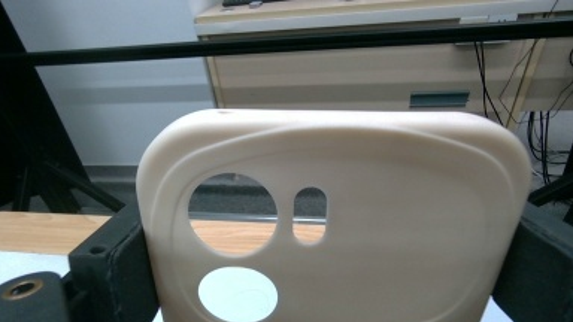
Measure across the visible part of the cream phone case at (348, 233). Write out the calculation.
Physical size ≈ 7.9 cm
Edges: (146, 233), (512, 233)
Apparent size = 512 − 146 = 366 px
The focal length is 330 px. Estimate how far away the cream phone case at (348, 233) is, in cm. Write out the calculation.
Depth = focal length × physical size / apparent size = 330 × 7.9 / 366 = 7.1 cm
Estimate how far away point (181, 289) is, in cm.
7.4
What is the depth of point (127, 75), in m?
1.384
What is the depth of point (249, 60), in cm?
129.2
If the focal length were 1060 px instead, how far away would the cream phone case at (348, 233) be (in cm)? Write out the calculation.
Depth = focal length × physical size / apparent size = 1060 × 7.9 / 366 = 22.9 cm
